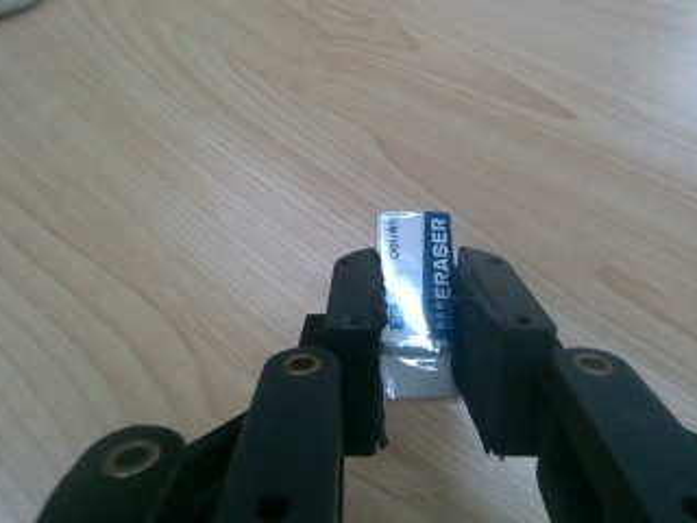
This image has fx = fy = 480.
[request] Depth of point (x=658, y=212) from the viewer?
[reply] 0.155 meters
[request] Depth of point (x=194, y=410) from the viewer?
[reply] 0.145 meters
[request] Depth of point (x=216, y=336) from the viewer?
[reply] 0.154 meters
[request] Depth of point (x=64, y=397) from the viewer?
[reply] 0.152 meters
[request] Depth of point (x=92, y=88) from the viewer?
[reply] 0.210 meters
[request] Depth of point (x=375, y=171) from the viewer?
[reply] 0.174 meters
